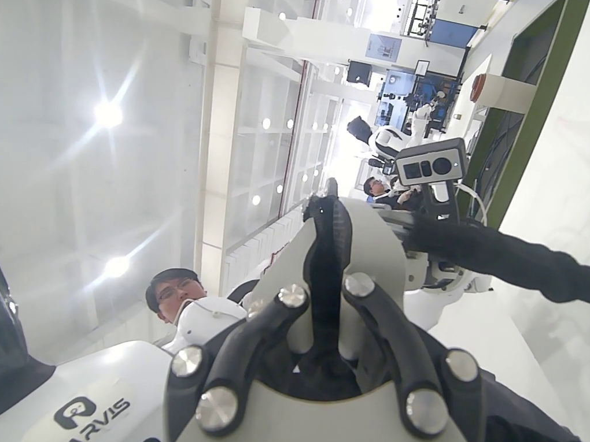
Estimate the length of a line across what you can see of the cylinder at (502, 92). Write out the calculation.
True span ≈ 7.6 cm
Endpoints: (499, 108), (506, 78)
Apparent span = √((506 − 499)² + (108 − 78)²) = 31 px
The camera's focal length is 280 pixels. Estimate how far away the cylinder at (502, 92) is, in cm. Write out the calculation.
Depth = focal length × true span ÷ apparent span = 280 × 7.6 ÷ 31 = 68.6 cm
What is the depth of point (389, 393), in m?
0.061
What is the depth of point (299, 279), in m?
0.095
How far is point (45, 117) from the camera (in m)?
2.481
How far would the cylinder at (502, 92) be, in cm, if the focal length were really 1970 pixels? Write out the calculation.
Depth = focal length × true span ÷ apparent span = 1970 × 7.6 ÷ 31 = 483.0 cm
